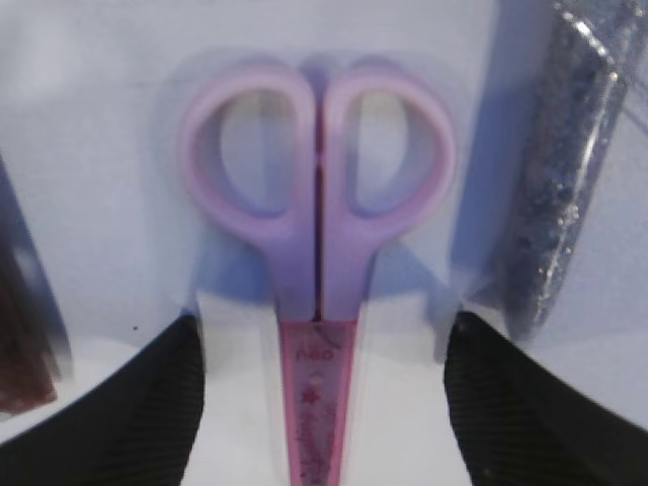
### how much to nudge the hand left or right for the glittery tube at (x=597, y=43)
Approximately 44 millimeters right.

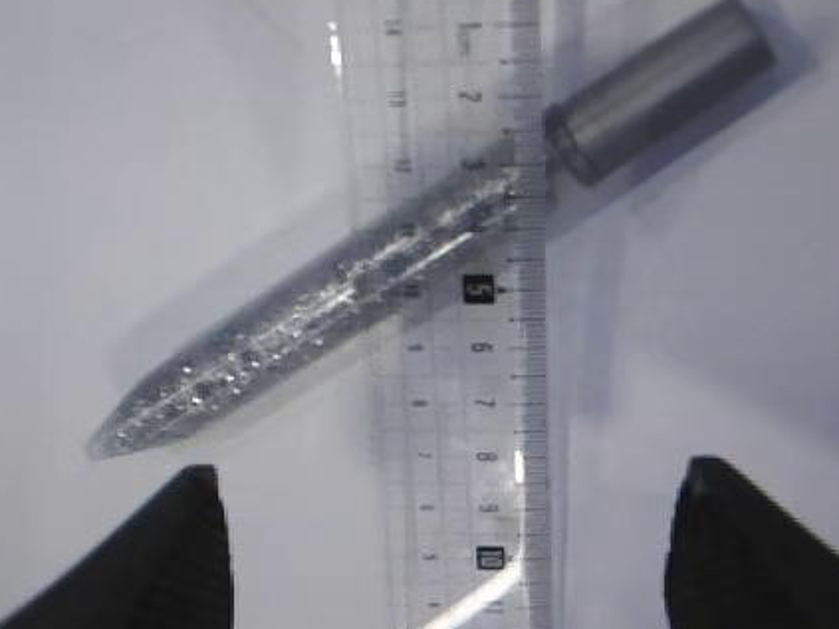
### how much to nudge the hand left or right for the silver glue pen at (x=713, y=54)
Approximately 39 millimeters right.

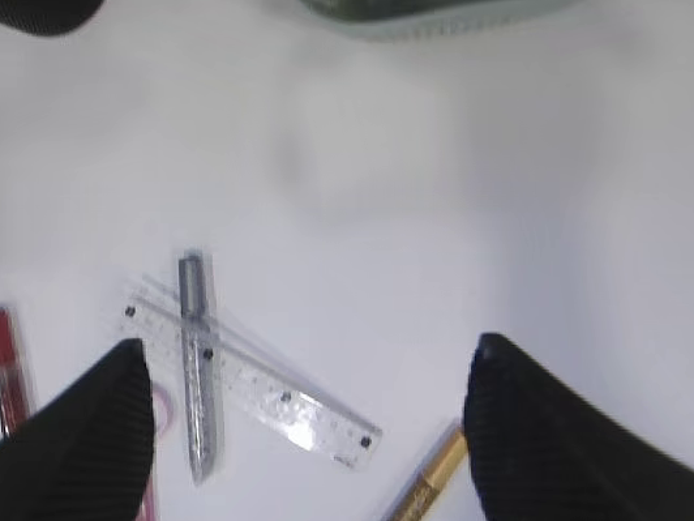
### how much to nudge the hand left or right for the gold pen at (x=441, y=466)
Approximately 73 millimeters right.

